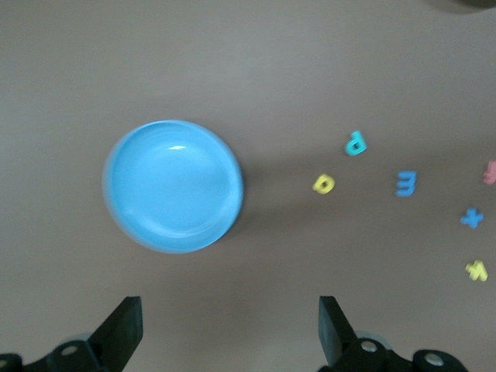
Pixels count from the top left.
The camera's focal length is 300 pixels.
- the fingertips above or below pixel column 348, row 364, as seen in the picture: above
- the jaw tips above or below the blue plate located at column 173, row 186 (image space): below
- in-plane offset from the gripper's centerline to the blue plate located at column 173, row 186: left by 11 cm; up by 4 cm
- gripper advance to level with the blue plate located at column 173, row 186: 29 cm
